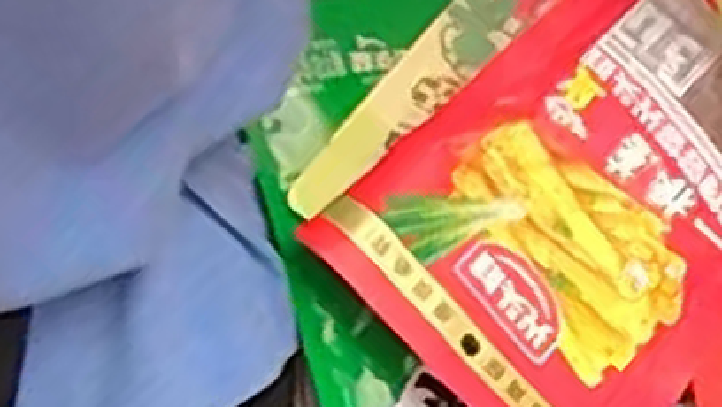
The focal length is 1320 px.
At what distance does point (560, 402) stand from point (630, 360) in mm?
39

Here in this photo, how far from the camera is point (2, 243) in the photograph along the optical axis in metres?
0.365

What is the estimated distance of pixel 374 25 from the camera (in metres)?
0.525

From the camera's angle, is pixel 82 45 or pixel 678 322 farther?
pixel 678 322

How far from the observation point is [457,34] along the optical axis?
0.539 metres

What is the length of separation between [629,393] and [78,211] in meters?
0.221

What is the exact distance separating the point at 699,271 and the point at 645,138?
0.060 meters

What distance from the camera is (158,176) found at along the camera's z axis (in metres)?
0.387

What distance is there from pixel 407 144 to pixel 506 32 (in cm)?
8.1

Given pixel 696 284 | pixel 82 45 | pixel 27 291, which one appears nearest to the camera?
pixel 82 45

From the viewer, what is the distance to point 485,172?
48.9cm

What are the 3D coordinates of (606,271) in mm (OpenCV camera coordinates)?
(92, 25, 495)

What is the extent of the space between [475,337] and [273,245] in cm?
7.9

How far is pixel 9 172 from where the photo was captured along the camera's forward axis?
1.158ft

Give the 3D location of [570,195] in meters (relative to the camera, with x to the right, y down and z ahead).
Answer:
(0.079, -0.003, 0.497)

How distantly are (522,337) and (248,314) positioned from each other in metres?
0.099

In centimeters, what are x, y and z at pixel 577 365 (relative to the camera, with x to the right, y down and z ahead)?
(7.9, 5.9, 48.3)

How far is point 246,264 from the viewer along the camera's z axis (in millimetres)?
467

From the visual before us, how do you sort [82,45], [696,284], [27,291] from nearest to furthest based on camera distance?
1. [82,45]
2. [27,291]
3. [696,284]

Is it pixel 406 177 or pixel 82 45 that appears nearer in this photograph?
pixel 82 45

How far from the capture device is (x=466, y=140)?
491 millimetres

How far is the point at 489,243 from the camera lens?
19.01 inches

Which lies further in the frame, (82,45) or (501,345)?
(501,345)
